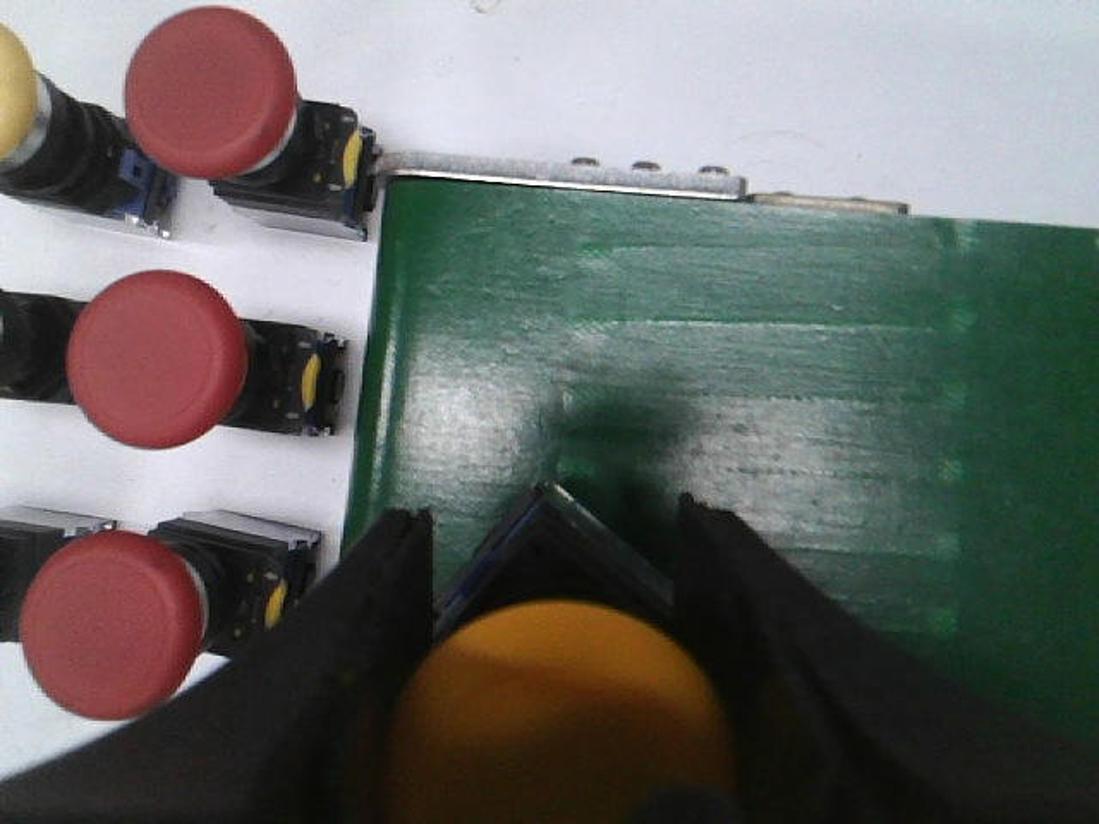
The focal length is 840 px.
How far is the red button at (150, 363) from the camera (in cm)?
17.9
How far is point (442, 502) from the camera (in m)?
0.18
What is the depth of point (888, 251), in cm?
17.3
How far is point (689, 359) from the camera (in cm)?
17.4
